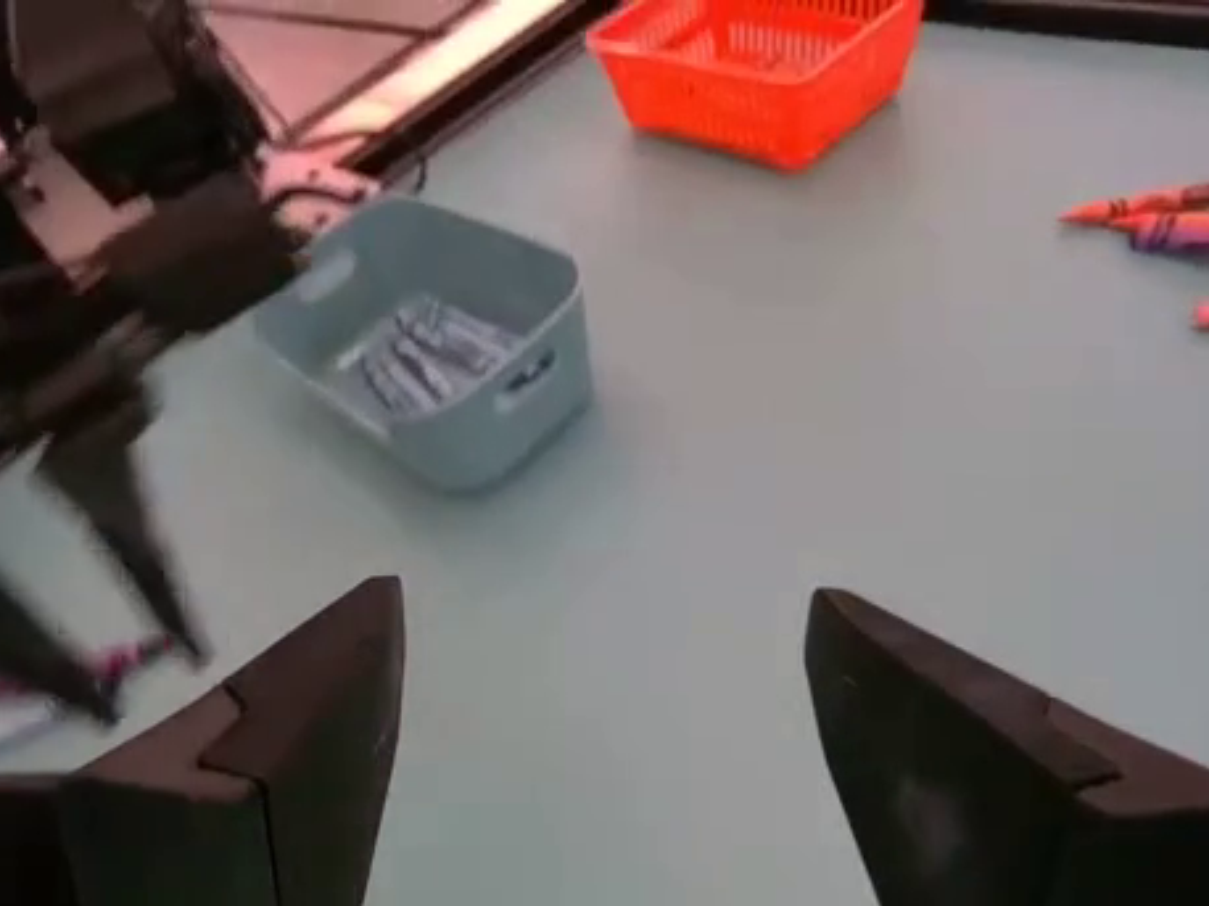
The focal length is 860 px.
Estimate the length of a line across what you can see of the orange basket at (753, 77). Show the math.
Actual size ≈ 15.4 cm
Edges: (613, 84), (898, 84)
Apparent size = 898 - 613 = 285 px
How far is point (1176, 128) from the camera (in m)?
0.386
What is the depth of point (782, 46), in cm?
50.9
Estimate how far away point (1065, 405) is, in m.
0.310
